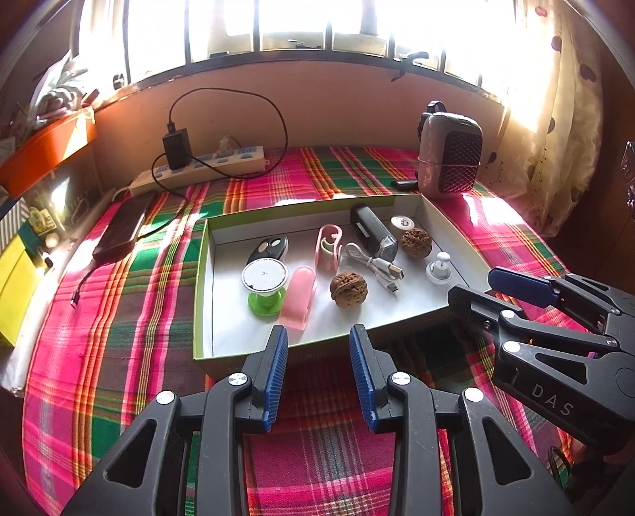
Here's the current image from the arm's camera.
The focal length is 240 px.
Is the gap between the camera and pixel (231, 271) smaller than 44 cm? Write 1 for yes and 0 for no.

1

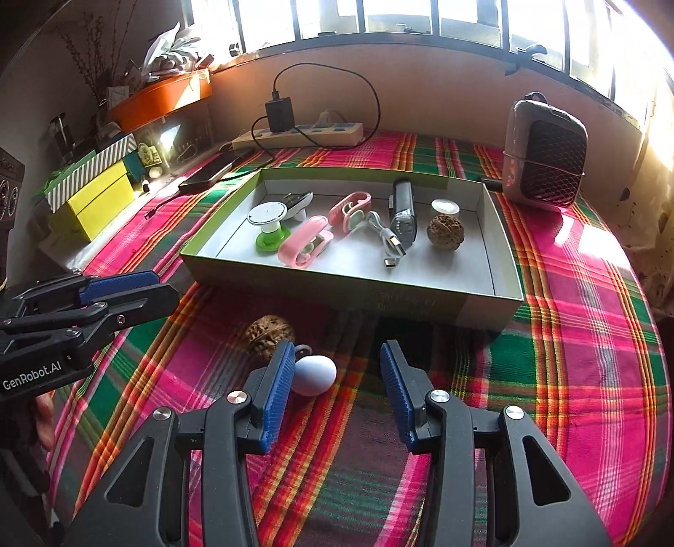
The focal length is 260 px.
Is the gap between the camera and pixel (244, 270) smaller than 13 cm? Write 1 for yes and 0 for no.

0

